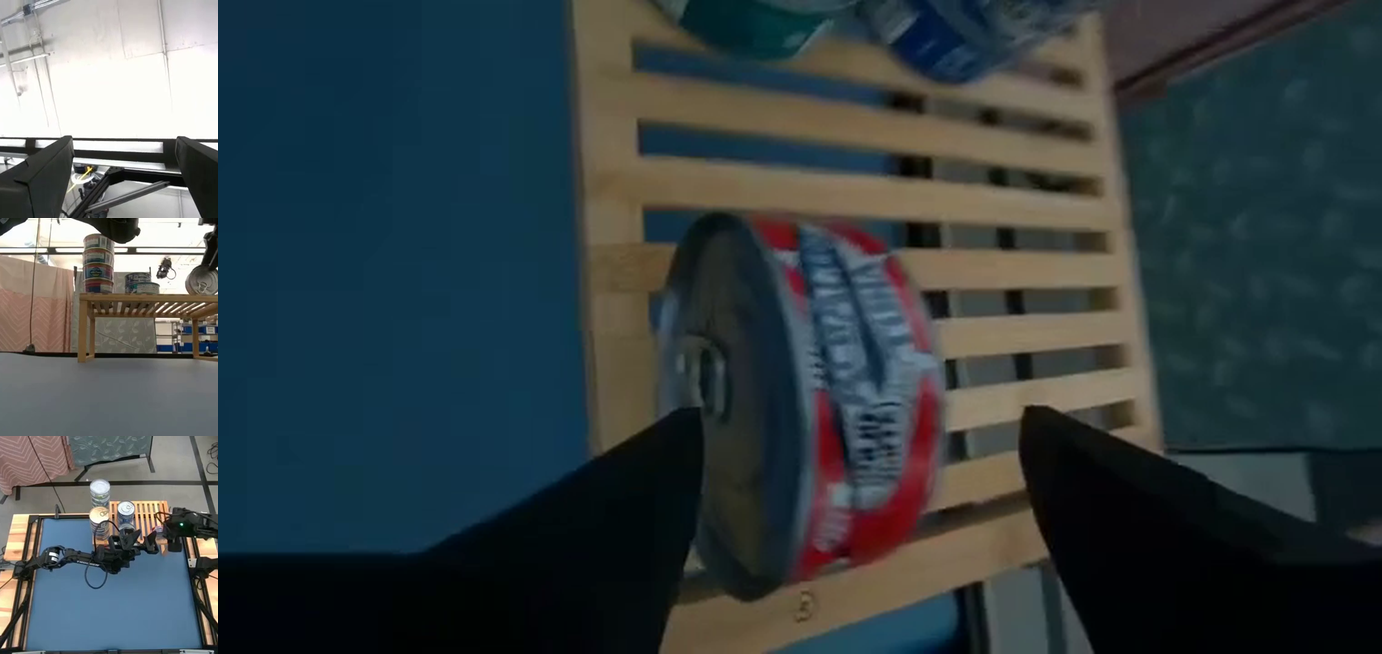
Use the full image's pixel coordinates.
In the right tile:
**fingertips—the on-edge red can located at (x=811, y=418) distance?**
About 1.3 cm straight-line.

